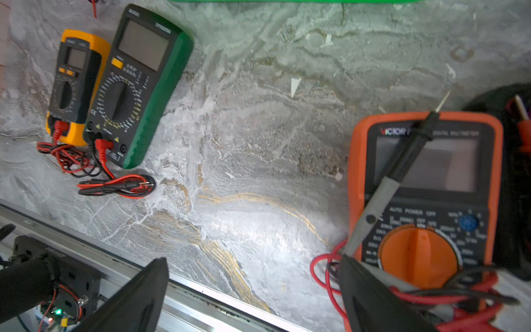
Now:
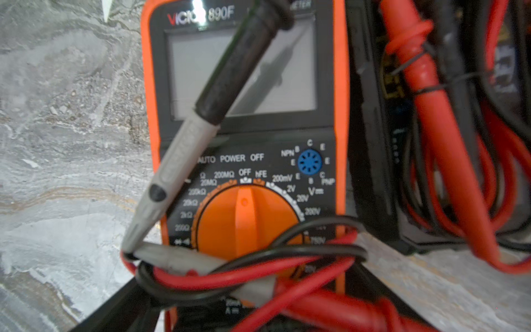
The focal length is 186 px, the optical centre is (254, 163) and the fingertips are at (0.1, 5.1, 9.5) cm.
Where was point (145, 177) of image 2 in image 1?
[305, 194]
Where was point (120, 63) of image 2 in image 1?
[298, 122]
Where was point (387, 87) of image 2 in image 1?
[515, 167]
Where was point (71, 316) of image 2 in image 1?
[240, 276]
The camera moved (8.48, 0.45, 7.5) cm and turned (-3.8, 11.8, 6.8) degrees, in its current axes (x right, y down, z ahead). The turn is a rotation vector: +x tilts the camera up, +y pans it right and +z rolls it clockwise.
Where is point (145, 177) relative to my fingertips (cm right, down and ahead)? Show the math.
Same point in image 1: (305, 194)
Lens distortion: small
With the camera's turn undone = (305, 194) rotated by (3.8, -11.8, -6.8) degrees = (268, 177)
Shift in x = 268 − 145 = 123 px
Pixels from centre = 268 − 254 = 14 px
Depth = (focal length × move right − pixels from centre × move ahead) / shift = (186 × 8.48 − 14 × 7.5) / 123 = (1577.28 − 105) / 123 = 1472.28 / 123 = 12.0 cm
Right of the camera = (x − centre x) × depth / focal length = (145 − 254) × 12.0 / 186 = -7.0 cm
Down from the camera = (y − centre y) × depth / focal length = (177 − 163) × 12.0 / 186 = 0.9 cm
From the fingertips = (right, down, depth) − fingertips = (-7.0, 0.9, 12.0) − (0.1, 5.1, 9.5) = (-7.1, -4.2, 2.5) cm
Is that point where the fingertips would close? no
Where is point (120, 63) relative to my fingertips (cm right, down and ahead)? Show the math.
Same point in image 1: (298, 122)
Lens distortion: small
With the camera's turn undone = (298, 122) rotated by (3.8, -11.8, -6.8) degrees = (254, 107)
Shift in x = 254 − 120 = 134 px
Pixels from centre = 254 − 254 = 0 px
Depth = (focal length × move right − pixels from centre × move ahead) / shift = (186 × 8.48 − 0 × 7.5) / 134 = (1577.28 − 0) / 134 = 1577.28 / 134 = 11.8 cm
Right of the camera ≈ -8.5 cm
Down from the camera ≈ -5.9 cm
From the fingertips = (right, down, depth) − fingertips = (-8.5, -5.9, 11.8) − (0.1, 5.1, 9.5) = (-8.6, -11.0, 2.3) cm
Is that point where the fingertips would close? no
